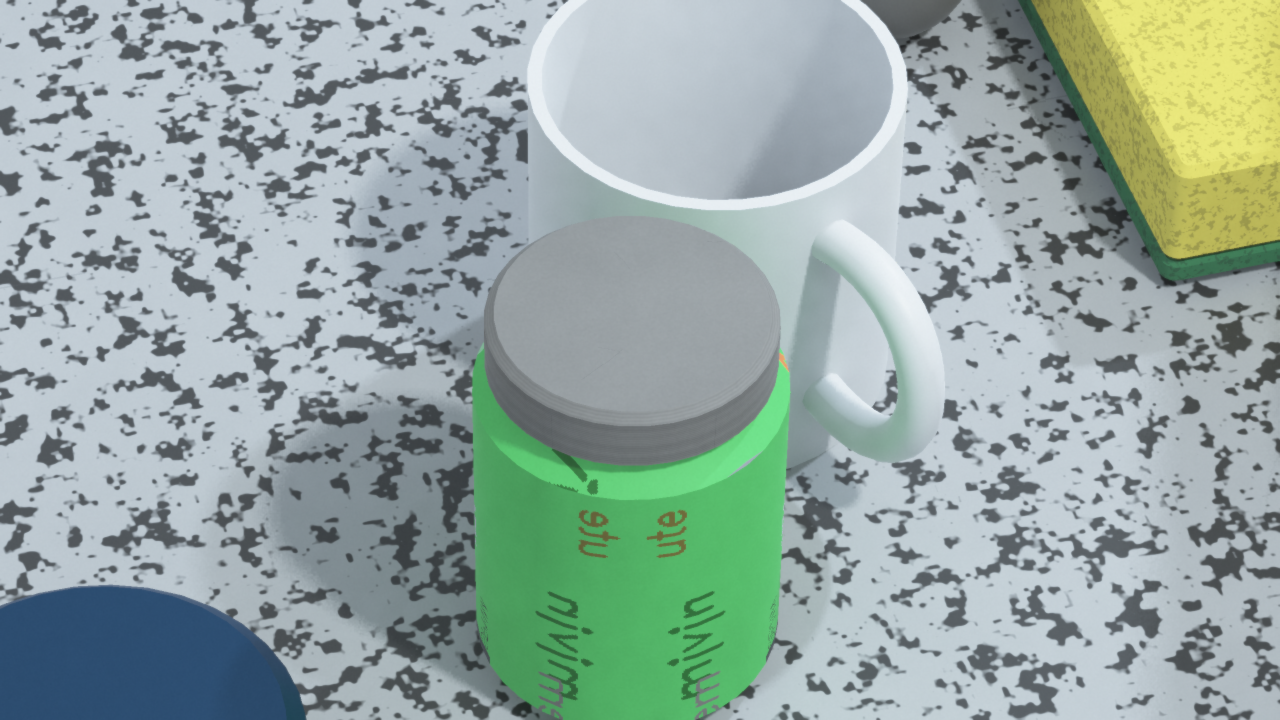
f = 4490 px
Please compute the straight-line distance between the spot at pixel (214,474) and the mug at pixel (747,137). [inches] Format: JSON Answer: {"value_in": 5.6}
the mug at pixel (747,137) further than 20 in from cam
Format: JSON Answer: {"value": true}
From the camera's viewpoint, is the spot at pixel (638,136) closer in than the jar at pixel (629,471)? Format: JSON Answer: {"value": false}
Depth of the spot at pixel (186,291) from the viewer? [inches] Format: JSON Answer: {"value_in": 39.9}
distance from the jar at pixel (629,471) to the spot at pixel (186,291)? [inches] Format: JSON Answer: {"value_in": 7.1}
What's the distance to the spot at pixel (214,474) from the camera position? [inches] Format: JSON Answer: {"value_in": 38.4}
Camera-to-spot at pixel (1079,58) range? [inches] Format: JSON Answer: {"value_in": 41.1}
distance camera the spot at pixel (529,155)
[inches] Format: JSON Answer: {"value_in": 37.5}
